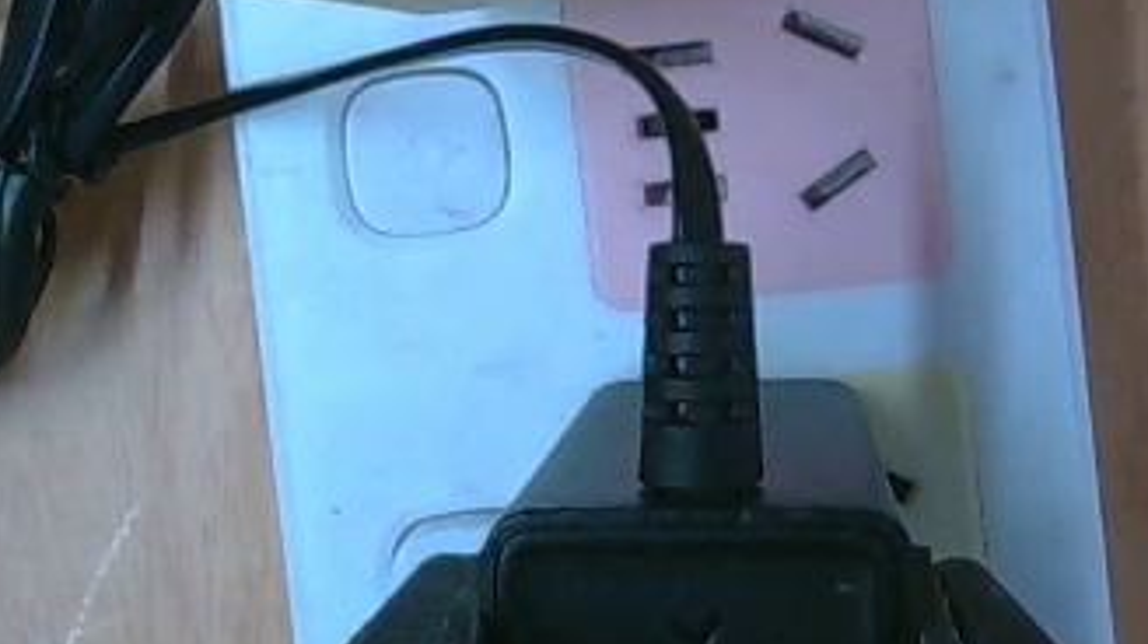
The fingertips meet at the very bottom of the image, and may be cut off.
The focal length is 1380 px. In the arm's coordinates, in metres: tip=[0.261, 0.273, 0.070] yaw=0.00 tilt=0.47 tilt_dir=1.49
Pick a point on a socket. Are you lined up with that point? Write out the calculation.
Socket: pixel (813, 64)
Going straight down, the gripper lands at: (698, 628)
Offset right in the image ≈ 0.012 m
Offset up in the image ≈ 0.042 m
Image right, in the arm's axes = (cos(yaw), sin(yaw)) = (cos(0.00), sin(0.00)) = (1.000, 0.000)
Image up, in the arm's axes = (-sin(yaw), cos(yaw)) = (0.000, 1.000)
Move = offset right × image right + offset up × image up = 0.012 × (1.000, 0.000) + 0.042 × (0.000, 1.000) = (0.012, 0.042) m
New position = tip + move = (0.261, 0.273) + (0.012, 0.042) = (0.273, 0.315) m
Distance to move = √(0.012² + 0.042²) = 0.044 m
Lined up (within 0.02 m)? 0.044 ≥ 0.02, so no
